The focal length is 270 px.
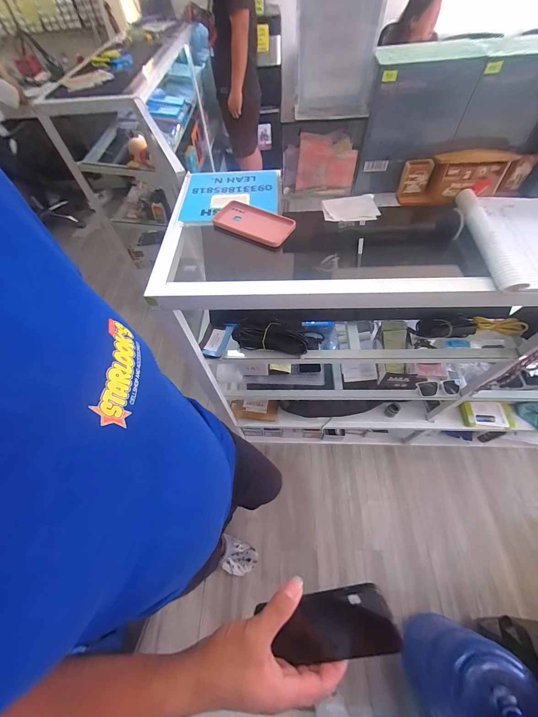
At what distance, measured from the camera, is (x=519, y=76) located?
18.18 inches

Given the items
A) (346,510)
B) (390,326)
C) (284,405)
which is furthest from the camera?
(346,510)

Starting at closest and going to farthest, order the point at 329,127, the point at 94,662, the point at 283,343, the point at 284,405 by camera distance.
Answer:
the point at 94,662 < the point at 329,127 < the point at 283,343 < the point at 284,405

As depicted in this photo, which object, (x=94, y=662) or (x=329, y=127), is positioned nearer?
(x=94, y=662)

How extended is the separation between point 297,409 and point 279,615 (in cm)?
76.8

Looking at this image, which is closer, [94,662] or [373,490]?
[94,662]

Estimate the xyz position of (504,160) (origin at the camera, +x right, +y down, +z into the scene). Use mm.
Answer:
(430, -362, 494)

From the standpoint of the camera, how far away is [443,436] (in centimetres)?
127.1

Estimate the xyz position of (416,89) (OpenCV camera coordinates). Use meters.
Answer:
(0.257, -0.470, 0.473)

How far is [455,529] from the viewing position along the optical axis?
1.13 metres

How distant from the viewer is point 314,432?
1.27 m

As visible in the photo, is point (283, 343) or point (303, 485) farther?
point (303, 485)

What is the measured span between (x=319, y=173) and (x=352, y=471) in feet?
3.94

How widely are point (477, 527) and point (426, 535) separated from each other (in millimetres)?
218

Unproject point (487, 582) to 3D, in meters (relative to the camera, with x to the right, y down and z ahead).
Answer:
(0.837, 0.860, 1.038)

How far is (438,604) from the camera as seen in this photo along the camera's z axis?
1.02m

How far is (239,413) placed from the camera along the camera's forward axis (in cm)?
106.9

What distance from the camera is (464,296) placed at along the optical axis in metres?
0.44

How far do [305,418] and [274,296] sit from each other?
71.6cm

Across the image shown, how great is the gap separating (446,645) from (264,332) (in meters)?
1.09

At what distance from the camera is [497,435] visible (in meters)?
1.23

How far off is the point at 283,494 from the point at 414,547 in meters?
0.57

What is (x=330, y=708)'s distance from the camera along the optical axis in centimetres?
82.3
